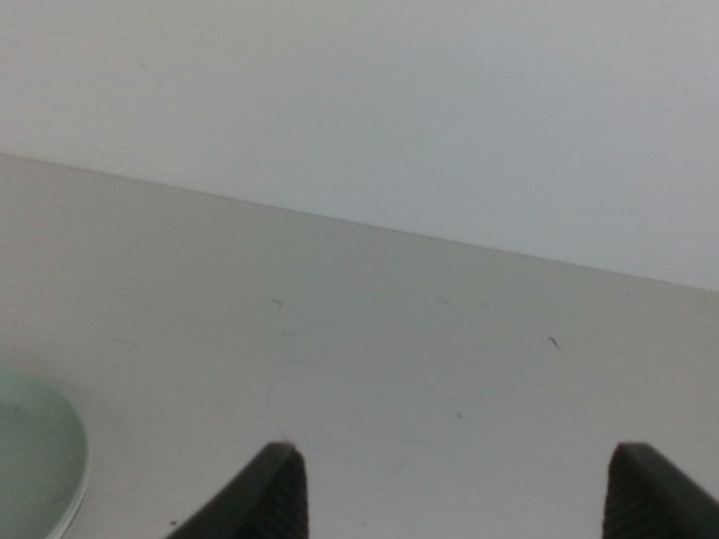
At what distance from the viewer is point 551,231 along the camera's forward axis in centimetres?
65.1

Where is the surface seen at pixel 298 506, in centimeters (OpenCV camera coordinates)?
(-0.8, 3.3, 10.8)

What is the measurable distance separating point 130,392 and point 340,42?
0.992 ft

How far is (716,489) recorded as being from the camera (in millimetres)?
458

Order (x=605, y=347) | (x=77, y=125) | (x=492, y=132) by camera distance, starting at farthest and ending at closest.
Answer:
(x=77, y=125) > (x=492, y=132) > (x=605, y=347)

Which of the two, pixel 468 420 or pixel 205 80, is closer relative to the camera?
pixel 468 420

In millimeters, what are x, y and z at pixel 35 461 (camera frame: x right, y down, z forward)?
(-180, 107, 448)

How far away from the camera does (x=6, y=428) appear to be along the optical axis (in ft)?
1.530

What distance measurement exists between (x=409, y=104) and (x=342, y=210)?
0.387 ft

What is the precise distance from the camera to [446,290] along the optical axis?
618 mm

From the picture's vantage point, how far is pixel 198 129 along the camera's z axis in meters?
0.682

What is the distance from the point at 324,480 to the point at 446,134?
0.305 meters

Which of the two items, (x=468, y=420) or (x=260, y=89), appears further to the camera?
(x=260, y=89)

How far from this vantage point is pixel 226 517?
9.0cm

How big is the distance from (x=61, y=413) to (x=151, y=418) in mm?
50

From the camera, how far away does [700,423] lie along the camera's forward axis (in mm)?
507

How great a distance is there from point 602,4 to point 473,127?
0.130 m

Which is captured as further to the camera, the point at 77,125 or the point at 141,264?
the point at 77,125

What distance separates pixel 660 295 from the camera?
636 millimetres

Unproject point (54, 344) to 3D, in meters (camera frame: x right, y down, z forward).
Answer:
(-0.203, 0.050, 0.537)

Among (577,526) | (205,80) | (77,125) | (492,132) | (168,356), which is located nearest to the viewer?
(577,526)

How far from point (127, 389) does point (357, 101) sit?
0.934 feet

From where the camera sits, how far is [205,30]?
63.2 cm
